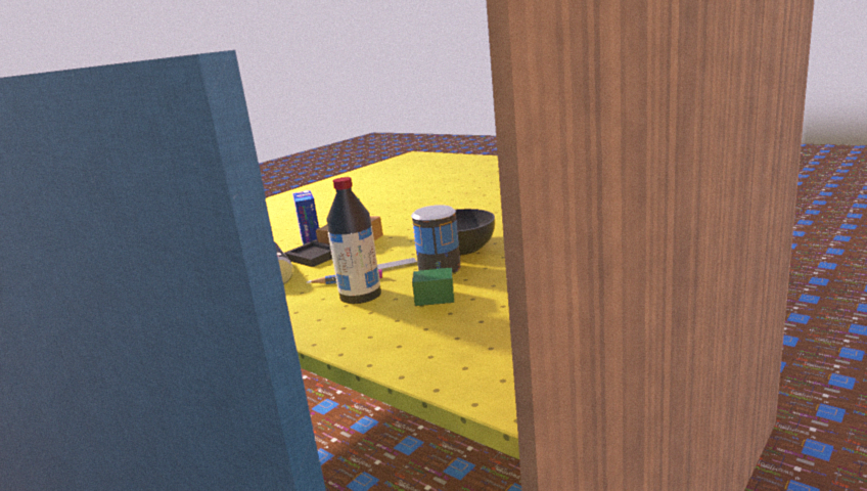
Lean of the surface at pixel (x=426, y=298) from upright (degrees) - 0°
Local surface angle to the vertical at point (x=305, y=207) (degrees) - 0°
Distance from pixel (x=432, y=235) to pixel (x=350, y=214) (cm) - 15.0 centimetres
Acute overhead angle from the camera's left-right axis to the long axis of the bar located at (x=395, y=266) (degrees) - 15°
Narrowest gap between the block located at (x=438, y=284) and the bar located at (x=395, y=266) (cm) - 12.9 centimetres
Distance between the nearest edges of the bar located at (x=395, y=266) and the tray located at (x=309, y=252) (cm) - 10.4 centimetres
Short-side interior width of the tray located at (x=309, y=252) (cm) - 5.6 centimetres
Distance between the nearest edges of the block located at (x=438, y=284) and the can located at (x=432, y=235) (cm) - 5.5 centimetres
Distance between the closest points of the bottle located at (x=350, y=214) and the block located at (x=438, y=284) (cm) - 6.0 centimetres
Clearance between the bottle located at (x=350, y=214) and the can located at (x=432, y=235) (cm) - 7.7 centimetres
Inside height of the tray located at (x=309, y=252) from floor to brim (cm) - 0.8 centimetres
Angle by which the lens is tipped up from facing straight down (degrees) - 71°
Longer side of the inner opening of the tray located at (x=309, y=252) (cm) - 7.0 centimetres
